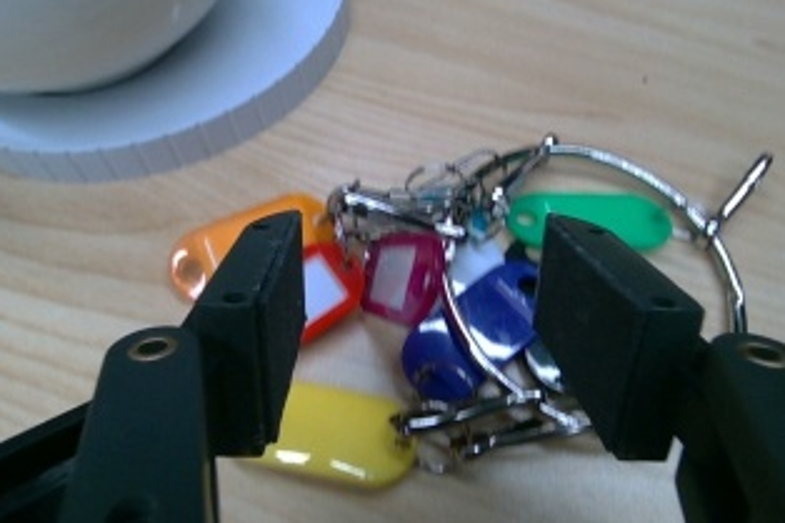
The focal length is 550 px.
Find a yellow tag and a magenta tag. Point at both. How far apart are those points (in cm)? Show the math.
Yellow tag: at (338, 444), depth ≈ 12.9 cm
Magenta tag: at (406, 256), depth ≈ 14.8 cm
Offset across the image ≈ 4.7 cm
Depth offset = 14.8 - 12.9 = 1.9 cm
Total distance = √(offset across the image² + depth offset²) = √(4.7² + 1.9²) = 5.1 cm
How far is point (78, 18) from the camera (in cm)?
13.3
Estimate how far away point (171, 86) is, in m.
0.179
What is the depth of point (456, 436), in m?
0.130
